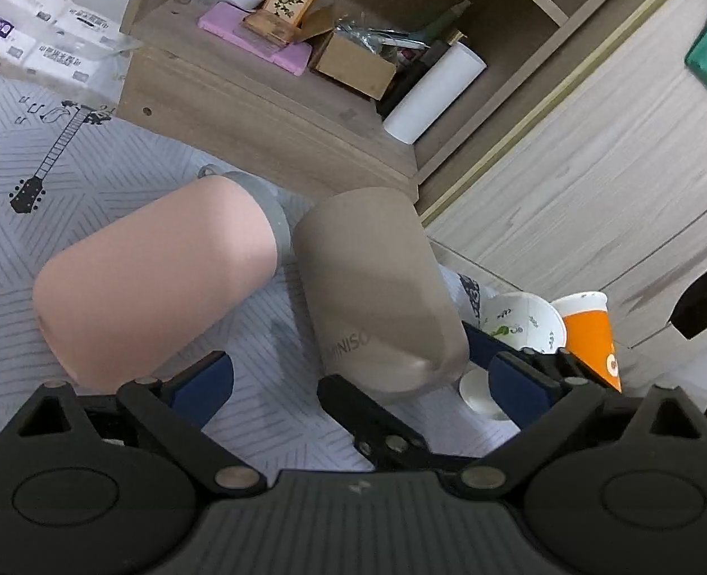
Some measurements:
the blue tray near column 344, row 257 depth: No blue tray visible.
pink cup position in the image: column 155, row 277
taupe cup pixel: column 381, row 298
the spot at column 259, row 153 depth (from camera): 52.8 centimeters.
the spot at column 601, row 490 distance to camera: 5.2 centimeters.
